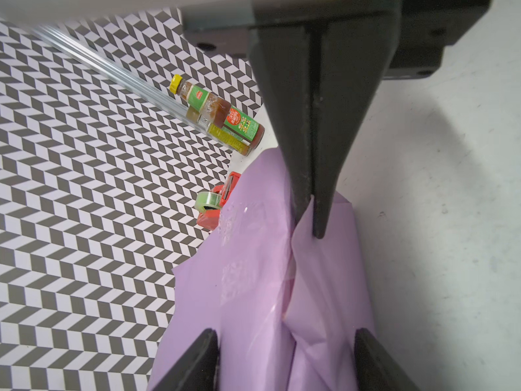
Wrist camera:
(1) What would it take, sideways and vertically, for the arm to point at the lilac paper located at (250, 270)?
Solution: 1.1 centimeters to the left, 2.1 centimeters up.
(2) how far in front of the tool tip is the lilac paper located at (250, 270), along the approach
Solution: Around 1.3 centimeters.
